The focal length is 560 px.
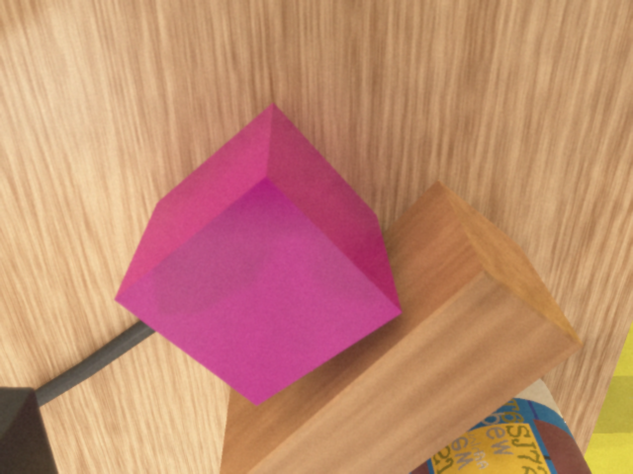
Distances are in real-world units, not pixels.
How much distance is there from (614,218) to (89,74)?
0.139 m

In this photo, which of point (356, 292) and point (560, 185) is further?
point (560, 185)

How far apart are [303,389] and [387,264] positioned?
0.039 m

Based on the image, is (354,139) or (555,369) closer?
(354,139)

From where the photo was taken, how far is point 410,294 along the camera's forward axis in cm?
12.4

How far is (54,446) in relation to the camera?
193 mm

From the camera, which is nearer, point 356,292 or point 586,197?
point 356,292

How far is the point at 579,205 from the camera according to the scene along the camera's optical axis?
5.90 inches

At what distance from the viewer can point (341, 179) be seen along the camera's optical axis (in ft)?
0.463

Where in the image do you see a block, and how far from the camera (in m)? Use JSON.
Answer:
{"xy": [415, 359], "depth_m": 0.120}

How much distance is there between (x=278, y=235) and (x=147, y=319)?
33 mm

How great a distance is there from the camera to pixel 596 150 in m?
0.142

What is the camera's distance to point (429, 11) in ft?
0.403

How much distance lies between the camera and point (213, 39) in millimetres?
124

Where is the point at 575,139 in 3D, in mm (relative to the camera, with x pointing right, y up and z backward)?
(65, 24, -140)

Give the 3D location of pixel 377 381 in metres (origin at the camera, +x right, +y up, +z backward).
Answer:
(0.013, -0.032, -0.123)

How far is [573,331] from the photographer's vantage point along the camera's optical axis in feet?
0.404

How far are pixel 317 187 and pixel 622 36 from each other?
3.06 inches
